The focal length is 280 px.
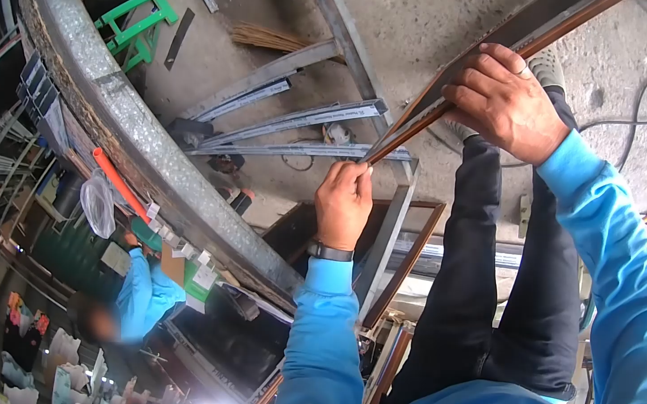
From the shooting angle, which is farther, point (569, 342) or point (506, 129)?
point (569, 342)

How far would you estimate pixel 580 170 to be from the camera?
0.184 meters

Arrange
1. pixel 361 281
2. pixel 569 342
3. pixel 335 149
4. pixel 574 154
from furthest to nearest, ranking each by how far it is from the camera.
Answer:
pixel 335 149 > pixel 361 281 > pixel 569 342 > pixel 574 154

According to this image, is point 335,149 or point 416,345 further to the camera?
point 335,149

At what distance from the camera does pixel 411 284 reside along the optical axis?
5.796 ft

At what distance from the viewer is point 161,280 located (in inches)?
55.89

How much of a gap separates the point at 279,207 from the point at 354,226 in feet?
6.007

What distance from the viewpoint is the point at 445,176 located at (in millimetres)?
1072

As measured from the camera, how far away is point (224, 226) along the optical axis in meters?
0.411

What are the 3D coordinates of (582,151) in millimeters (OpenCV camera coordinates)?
(260, -55, 182)

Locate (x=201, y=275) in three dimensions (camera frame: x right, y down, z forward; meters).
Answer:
(-0.320, 0.186, 0.644)

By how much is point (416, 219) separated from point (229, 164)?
47.89 inches

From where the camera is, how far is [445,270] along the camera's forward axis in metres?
0.552

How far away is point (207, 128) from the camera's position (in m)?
1.582

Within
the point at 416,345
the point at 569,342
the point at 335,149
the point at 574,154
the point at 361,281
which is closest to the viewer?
the point at 574,154

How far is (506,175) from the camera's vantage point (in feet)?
2.983

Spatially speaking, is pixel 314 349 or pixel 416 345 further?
pixel 416 345

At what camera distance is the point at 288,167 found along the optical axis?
1568 mm

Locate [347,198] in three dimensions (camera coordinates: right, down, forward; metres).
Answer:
(0.033, -0.005, 0.382)

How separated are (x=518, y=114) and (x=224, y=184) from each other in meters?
2.207

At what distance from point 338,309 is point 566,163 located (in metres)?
0.357

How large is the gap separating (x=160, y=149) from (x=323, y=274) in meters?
0.294

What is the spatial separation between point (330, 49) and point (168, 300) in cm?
166.6
